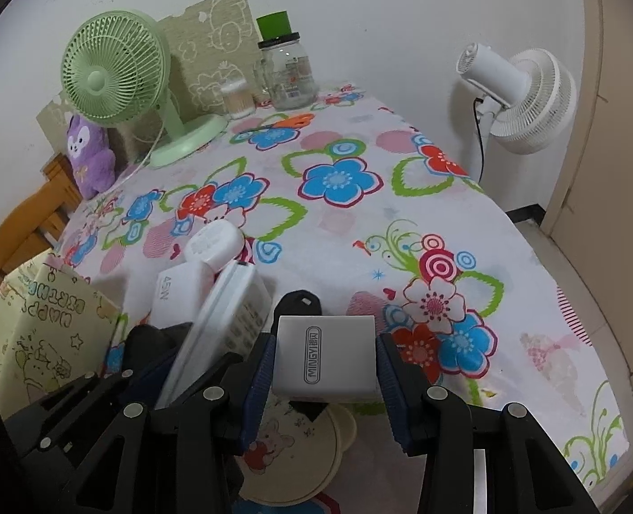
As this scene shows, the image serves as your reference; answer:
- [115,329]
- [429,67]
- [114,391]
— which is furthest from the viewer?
[429,67]

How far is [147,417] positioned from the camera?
0.061 metres

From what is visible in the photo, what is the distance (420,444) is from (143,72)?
480 mm

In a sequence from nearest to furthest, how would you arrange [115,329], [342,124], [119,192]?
[115,329]
[342,124]
[119,192]

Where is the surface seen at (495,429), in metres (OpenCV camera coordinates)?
(0.053, 0.051, 0.058)

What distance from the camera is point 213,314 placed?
5.46 inches

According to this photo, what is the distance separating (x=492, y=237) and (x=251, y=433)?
20.5 cm

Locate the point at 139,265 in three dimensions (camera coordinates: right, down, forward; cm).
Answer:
(-19.2, 0.7, 25.7)

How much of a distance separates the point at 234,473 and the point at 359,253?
163mm

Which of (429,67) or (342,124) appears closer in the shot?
(342,124)

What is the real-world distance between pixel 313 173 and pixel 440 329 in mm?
203

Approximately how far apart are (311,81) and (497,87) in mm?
392

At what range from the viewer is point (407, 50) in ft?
1.608

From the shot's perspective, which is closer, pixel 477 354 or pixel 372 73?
pixel 477 354

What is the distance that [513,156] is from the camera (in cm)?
75.7

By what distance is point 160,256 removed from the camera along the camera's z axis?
10.09 inches

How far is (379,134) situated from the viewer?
318 mm

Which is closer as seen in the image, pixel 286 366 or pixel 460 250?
pixel 286 366

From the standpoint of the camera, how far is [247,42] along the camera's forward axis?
437mm

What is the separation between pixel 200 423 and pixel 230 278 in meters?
0.101

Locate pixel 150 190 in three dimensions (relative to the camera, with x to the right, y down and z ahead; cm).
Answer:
(-26.8, -11.1, 37.9)

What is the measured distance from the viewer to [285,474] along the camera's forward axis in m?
0.107

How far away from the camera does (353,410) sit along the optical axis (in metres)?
0.131
